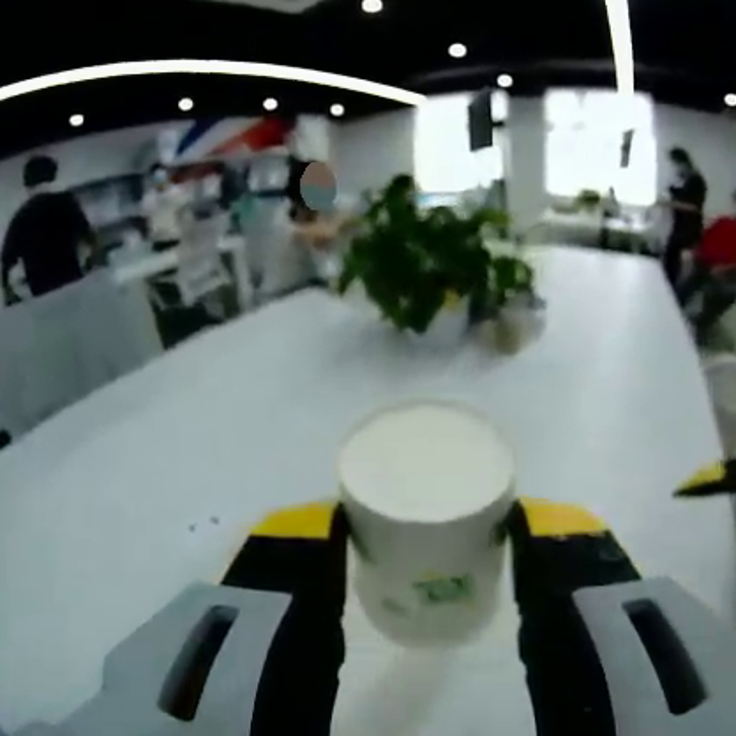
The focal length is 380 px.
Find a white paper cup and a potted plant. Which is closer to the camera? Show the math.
White paper cup: pixel (428, 472), depth ≈ 9.5 cm
Potted plant: pixel (424, 265), depth ≈ 62.5 cm
Depths: 9.5 < 62.5
Closer: white paper cup
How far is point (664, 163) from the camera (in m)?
3.805
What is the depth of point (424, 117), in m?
5.156
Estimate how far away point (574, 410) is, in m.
0.559
